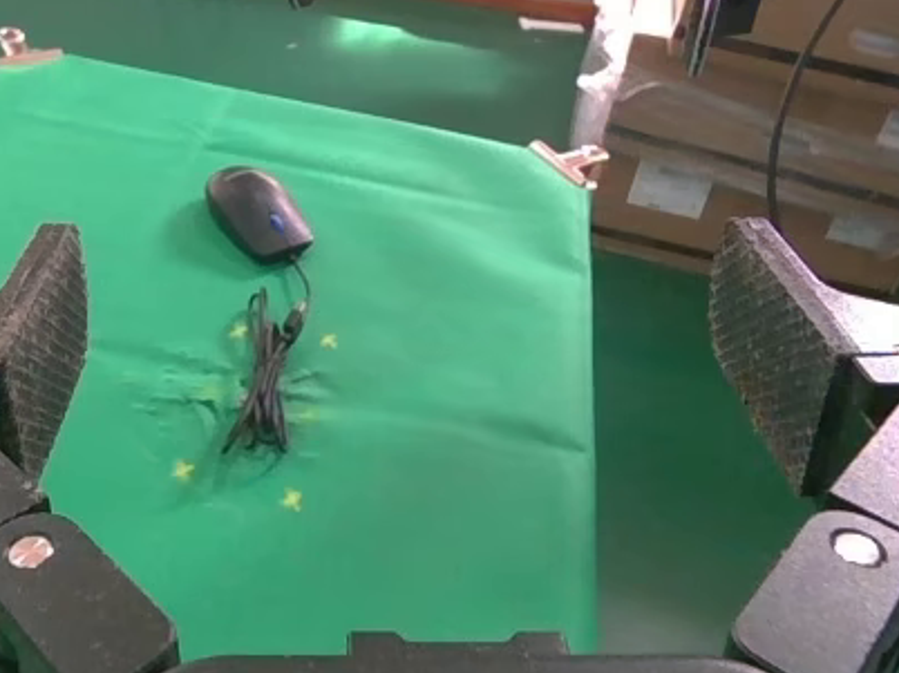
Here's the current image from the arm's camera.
Q1. If this photo were printed on thin paper and viewed from the front, which side would the mouse at 249,200 be on, right or left?
A1. left

Q2. If this photo were mirrored left to right, would the mouse at 249,200 end up on the right half?
A2. yes

